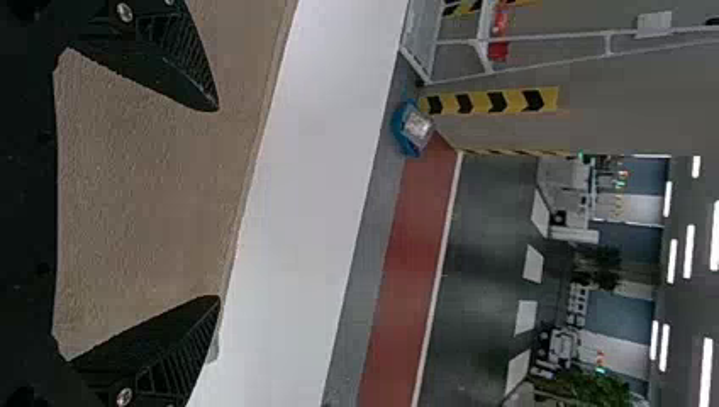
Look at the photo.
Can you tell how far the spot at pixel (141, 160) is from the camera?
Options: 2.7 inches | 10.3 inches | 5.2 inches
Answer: 10.3 inches
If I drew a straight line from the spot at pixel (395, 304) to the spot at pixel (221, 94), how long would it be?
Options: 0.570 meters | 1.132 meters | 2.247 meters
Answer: 2.247 meters
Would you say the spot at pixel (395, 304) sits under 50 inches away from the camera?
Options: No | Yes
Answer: No
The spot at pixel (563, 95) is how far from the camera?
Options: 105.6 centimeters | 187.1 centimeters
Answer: 187.1 centimeters
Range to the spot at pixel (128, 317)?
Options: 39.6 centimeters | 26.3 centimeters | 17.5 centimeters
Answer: 26.3 centimeters
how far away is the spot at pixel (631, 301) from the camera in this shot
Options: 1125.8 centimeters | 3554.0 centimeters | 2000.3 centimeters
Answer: 1125.8 centimeters
